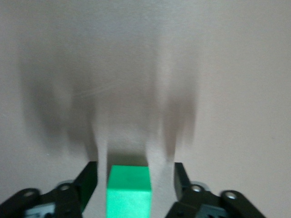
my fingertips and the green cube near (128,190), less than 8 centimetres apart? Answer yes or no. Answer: yes
